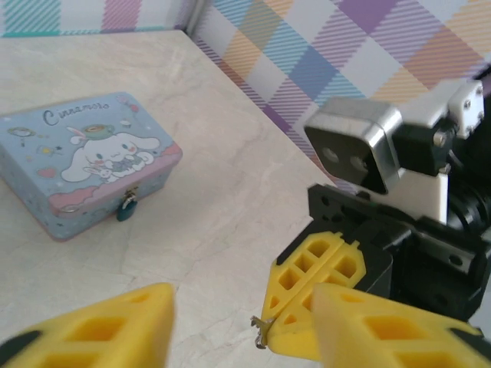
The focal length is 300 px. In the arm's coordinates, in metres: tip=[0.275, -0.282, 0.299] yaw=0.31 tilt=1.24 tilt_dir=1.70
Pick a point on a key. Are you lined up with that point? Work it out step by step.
Key: pixel (262, 330)
Spot straight below the gripper: below the picture
Gap right in the picture ≈ 0.039 m
Gap up in the picture ≈ 0.010 m
Picture right, in the arm's axes = (cos(yaw), sin(yaw)) = (cos(0.31), sin(0.31)) = (0.952, 0.305)
Picture up, in the arm's axes = (-sin(yaw), cos(yaw)) = (-0.305, 0.952)
Move = gap right × picture right + gap up × picture up = 0.039 × (0.952, 0.305) + 0.010 × (-0.305, 0.952) = (0.034, 0.021) m
Target = tip + move = (0.275, -0.282) + (0.034, 0.021) = (0.309, -0.261) m
Length of the move = √(0.034² + 0.021²) = 0.040 m
Lined up (within 0.02 m)? 0.040 ≥ 0.02, so no
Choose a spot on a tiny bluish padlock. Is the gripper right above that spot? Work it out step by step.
Tiny bluish padlock: pixel (126, 205)
Spot straight below the gripper: below the picture
Gap right in the picture ≈ -0.032 m
Gap up in the picture ≈ 0.196 m
Picture right, in the arm's axes = (cos(yaw), sin(yaw)) = (cos(0.31), sin(0.31)) = (0.952, 0.305)
Picture up, in the arm's axes = (-sin(yaw), cos(yaw)) = (-0.305, 0.952)
Move = gap right × picture right + gap up × picture up = -0.032 × (0.952, 0.305) + 0.196 × (-0.305, 0.952) = (-0.090, 0.177) m
Target = tip + move = (0.275, -0.282) + (-0.090, 0.177) = (0.185, -0.105) m
Length of the move = √((-0.090)² + 0.177²) = 0.199 m
Lined up (within 0.02 m)? 0.199 ≥ 0.02, so no
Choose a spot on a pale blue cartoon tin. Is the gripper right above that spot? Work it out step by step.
Pale blue cartoon tin: pixel (84, 161)
Spot straight below the gripper: below the picture
Gap right in the picture ≈ -0.089 m
Gap up in the picture ≈ 0.204 m
Picture right, in the arm's axes = (cos(yaw), sin(yaw)) = (cos(0.31), sin(0.31)) = (0.952, 0.305)
Picture up, in the arm's axes = (-sin(yaw), cos(yaw)) = (-0.305, 0.952)
Move = gap right × picture right + gap up × picture up = -0.089 × (0.952, 0.305) + 0.204 × (-0.305, 0.952) = (-0.147, 0.167) m
Target = tip + move = (0.275, -0.282) + (-0.147, 0.167) = (0.128, -0.115) m
Length of the move = √((-0.147)² + 0.167²) = 0.222 m
Lined up (within 0.02 m)? 0.222 ≥ 0.02, so no
